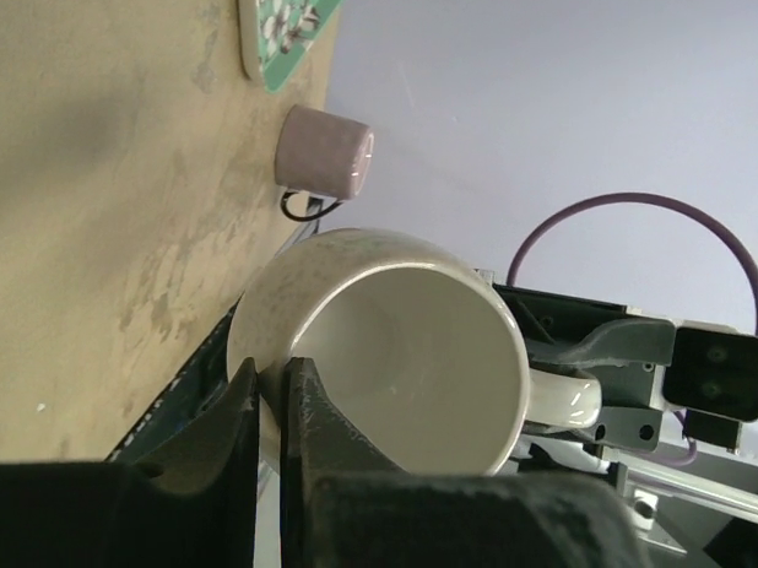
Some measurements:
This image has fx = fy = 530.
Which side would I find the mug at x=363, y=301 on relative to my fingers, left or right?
Horizontally, the mug at x=363, y=301 is offset from the gripper to the right.
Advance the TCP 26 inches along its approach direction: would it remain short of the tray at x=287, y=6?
No.
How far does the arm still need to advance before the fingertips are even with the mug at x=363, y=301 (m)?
The fingertips would draw even with the mug at x=363, y=301 after a forward move of 0.046 meters.
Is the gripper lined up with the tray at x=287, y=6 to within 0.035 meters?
No.
